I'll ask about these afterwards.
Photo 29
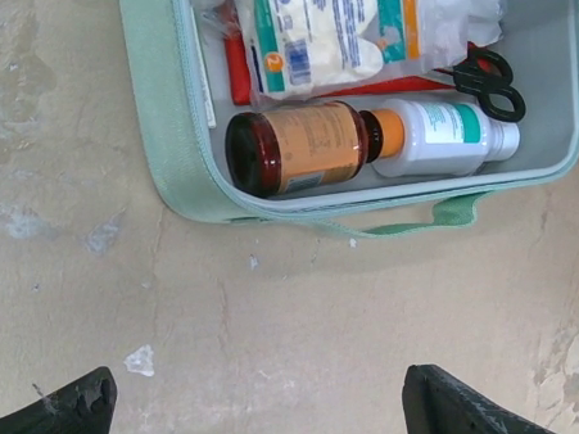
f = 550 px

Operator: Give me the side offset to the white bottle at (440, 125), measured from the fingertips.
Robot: right: 9.1 cm
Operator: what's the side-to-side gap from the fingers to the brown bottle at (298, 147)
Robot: right: 0.8 cm
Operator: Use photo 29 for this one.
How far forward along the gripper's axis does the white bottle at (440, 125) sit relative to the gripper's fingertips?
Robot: 20.5 cm
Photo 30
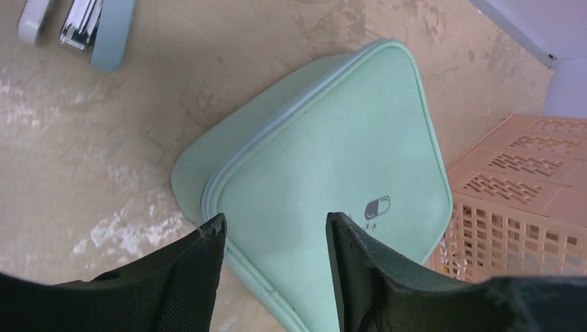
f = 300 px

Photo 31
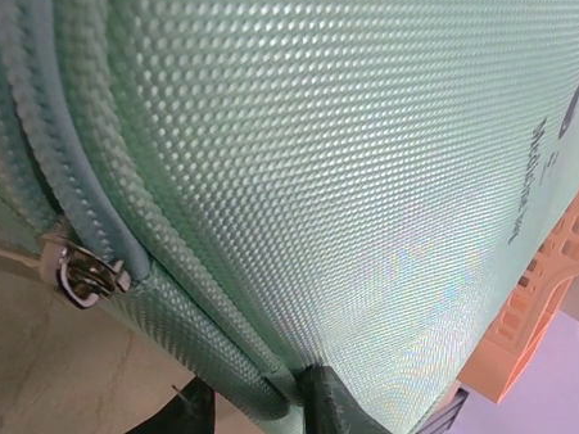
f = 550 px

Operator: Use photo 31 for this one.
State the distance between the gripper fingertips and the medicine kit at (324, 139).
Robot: 7.1 cm
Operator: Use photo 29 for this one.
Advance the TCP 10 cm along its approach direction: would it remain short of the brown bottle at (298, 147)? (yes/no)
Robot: yes
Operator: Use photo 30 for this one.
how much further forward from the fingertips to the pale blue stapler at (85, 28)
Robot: 10.7 cm
